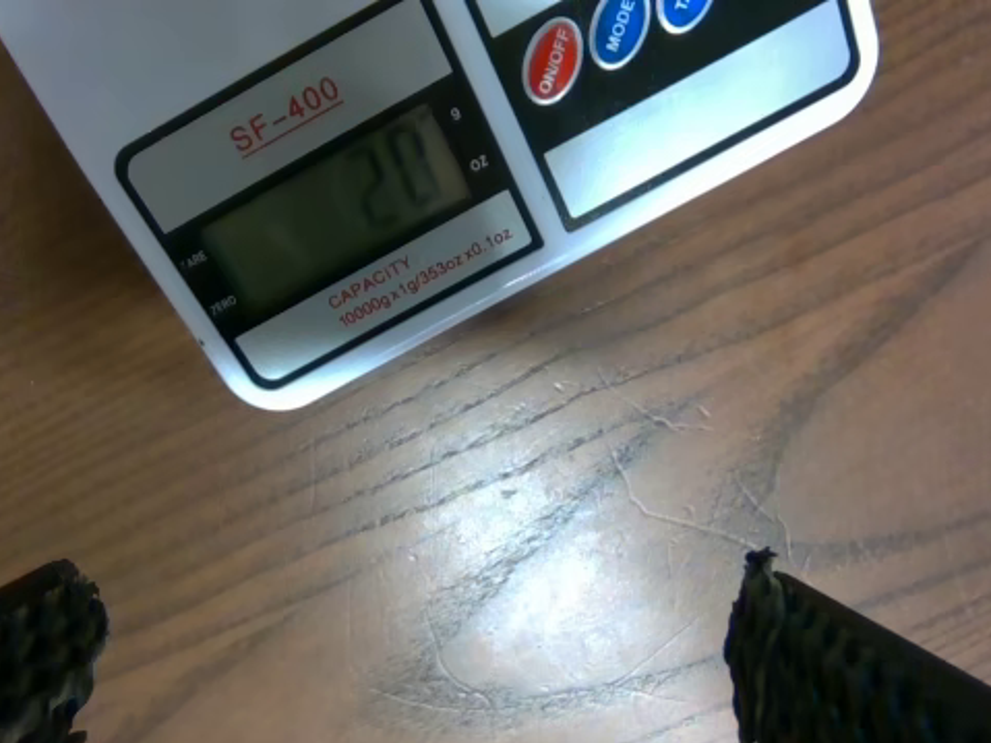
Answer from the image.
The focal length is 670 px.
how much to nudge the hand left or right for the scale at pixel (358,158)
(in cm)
1.1 centimetres to the left
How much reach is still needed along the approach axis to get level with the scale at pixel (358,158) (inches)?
2.6 inches
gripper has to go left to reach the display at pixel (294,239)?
Yes
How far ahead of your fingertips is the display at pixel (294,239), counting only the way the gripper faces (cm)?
6.3 centimetres
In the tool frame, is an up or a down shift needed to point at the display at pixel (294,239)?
Up
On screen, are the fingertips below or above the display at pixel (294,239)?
Below
